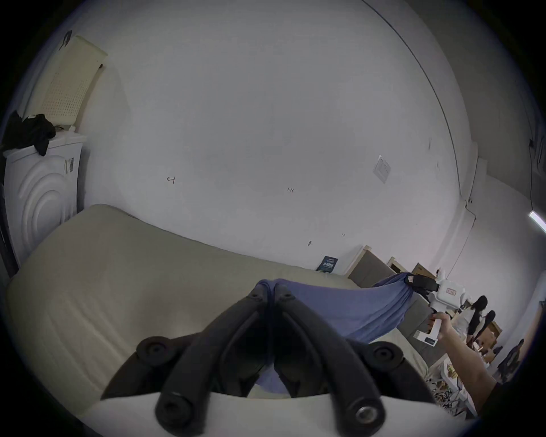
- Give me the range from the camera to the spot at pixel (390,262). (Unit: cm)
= 170.5
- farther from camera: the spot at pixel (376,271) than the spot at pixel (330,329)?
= Yes.
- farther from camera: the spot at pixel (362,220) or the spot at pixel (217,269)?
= spot at pixel (362,220)
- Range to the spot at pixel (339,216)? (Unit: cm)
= 111.9
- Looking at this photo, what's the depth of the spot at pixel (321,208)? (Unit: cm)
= 104.0
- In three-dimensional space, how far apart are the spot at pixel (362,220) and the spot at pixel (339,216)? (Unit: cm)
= 26.8
